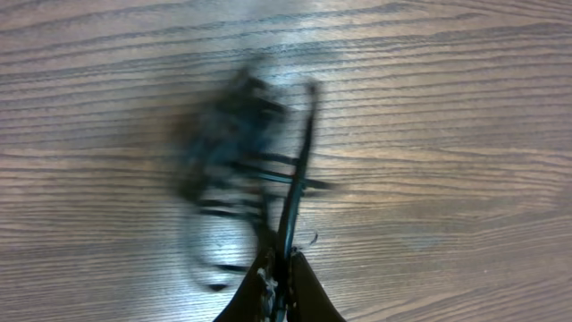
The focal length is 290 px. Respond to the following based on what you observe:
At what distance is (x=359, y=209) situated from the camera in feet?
0.88

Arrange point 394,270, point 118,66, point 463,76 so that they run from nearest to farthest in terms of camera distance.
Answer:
point 118,66, point 463,76, point 394,270

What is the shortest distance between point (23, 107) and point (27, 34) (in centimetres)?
4.6

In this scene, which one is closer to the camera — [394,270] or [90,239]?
[90,239]

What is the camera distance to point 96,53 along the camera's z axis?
0.630ft

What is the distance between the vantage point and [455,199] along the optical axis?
293 mm

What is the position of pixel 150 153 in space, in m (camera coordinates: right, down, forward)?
(-0.101, -0.006, 0.214)

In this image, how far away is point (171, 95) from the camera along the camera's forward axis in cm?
20.9

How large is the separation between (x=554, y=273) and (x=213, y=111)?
0.45 meters

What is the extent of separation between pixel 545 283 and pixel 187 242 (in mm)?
427

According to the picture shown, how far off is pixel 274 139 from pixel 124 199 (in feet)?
0.40

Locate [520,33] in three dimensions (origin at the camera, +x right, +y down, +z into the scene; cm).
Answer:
(21.7, -11.9, 26.7)

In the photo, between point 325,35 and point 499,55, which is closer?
point 325,35

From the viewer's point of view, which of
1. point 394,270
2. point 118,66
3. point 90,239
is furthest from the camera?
point 394,270

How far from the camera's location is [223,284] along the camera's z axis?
0.829 ft

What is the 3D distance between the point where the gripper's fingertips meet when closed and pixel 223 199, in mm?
149

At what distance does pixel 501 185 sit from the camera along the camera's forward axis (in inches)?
11.97

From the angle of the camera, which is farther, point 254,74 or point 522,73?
point 522,73

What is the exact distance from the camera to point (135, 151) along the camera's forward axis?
21.1cm

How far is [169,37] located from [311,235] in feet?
0.64

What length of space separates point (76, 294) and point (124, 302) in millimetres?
35

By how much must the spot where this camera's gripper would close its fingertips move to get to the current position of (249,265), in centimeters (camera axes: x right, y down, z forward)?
(-3.2, 5.7, 15.8)

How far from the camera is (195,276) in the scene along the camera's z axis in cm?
24.5

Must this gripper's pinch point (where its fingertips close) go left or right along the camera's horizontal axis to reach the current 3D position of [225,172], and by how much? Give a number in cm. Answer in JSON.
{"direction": "left", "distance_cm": 4.8}

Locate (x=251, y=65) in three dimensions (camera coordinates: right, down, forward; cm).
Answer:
(-2.7, -7.2, 21.7)

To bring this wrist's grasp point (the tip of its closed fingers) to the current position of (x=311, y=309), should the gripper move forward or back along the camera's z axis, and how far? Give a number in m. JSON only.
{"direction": "back", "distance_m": 0.036}

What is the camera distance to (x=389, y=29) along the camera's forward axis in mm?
236
